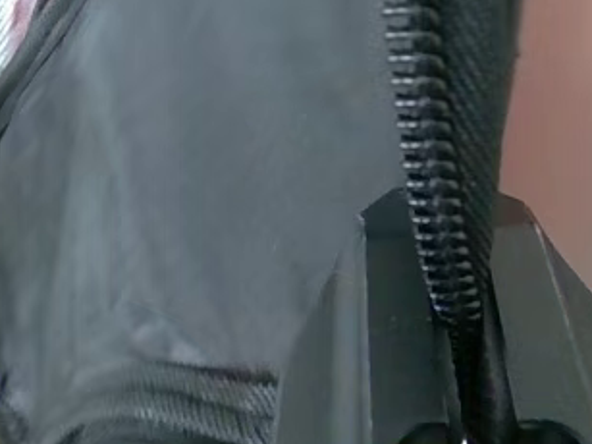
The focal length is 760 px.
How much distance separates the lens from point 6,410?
241mm

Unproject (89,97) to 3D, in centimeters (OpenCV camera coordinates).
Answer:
(-5.6, -3.4, 21.2)

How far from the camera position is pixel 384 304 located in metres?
0.07

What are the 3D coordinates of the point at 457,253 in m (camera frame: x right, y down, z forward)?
(0.015, 0.003, 0.069)

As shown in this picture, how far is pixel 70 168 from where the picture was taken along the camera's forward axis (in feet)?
0.72

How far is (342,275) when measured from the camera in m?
0.07

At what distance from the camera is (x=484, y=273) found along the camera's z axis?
6.9 cm

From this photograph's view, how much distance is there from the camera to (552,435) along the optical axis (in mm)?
61

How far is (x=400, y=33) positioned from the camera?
0.06 meters

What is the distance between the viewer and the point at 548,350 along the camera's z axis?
0.07 m

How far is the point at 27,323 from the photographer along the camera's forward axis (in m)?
0.23

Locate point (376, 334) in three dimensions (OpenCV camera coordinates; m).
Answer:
(0.007, 0.010, 0.067)
